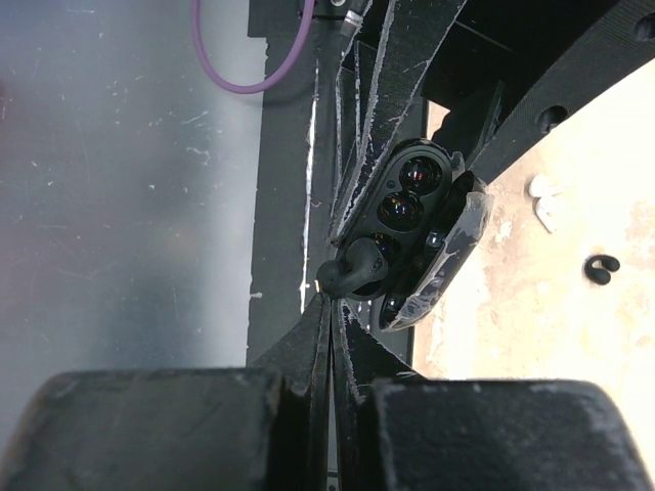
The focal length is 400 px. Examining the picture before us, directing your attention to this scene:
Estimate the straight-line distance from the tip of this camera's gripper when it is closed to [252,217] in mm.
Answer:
235

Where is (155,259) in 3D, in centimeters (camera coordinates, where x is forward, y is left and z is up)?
(37.7, 17.0, -0.7)

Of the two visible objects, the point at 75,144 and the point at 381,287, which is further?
the point at 75,144

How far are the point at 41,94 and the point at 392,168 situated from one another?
16.28 inches

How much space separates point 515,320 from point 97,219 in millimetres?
397

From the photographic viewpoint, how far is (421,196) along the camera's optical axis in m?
0.142

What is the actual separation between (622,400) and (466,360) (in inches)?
5.35

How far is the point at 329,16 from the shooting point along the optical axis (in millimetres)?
354

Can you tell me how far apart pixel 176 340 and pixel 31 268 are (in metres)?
0.164

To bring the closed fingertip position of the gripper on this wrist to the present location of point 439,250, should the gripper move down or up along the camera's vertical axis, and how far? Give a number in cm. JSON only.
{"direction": "up", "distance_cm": 1.8}

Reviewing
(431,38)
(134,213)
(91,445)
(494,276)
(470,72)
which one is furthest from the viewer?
(134,213)

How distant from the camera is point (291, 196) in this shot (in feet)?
1.190

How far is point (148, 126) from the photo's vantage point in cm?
37.6

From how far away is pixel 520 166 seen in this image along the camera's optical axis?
0.348 meters

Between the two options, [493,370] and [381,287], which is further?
[493,370]

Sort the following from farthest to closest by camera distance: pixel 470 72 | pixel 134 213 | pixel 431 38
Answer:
1. pixel 134 213
2. pixel 470 72
3. pixel 431 38

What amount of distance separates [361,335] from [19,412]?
1.495 ft

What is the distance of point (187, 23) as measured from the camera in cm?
37.1

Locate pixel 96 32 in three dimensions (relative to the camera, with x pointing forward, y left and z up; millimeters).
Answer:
(380, 229, 210)

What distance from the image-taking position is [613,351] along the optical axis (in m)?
0.342

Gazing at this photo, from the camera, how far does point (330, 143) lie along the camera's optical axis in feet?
1.178

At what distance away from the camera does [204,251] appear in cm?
37.2

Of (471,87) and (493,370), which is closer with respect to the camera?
(471,87)

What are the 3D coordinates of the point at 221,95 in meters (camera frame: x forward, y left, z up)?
(0.368, 0.105, 0.144)

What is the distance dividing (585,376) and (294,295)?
264mm

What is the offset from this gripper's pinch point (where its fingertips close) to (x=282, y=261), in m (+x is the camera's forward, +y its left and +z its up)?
(0.215, 0.046, 0.009)

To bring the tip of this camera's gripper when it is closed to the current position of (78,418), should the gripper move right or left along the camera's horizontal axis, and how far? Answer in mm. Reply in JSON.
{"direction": "left", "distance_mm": 19}
